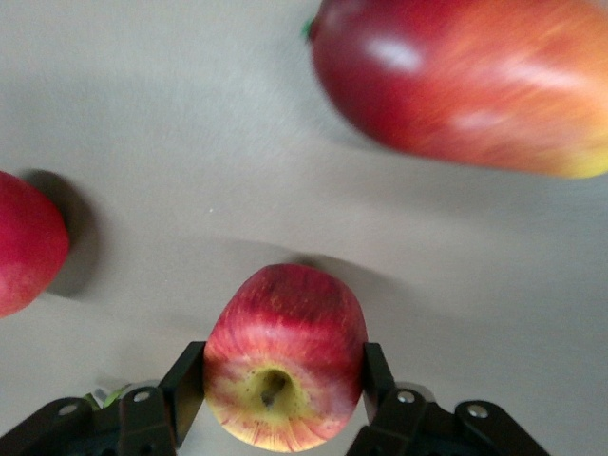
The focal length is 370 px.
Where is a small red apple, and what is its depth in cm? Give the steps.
Position in the image: (283, 349)
Endpoints: (204, 350), (361, 364)
Apparent size = √((361 - 204)² + (364 - 350)²) = 158 px
Actual size ≈ 6.0 cm
Depth = focal length · actual size / apparent size = 370 · 6.0 / 158 = 14.1 cm
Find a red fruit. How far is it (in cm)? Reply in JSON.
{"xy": [482, 83], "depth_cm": 11.4}
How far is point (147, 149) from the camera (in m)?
0.199
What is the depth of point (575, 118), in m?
0.117
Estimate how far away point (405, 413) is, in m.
0.105
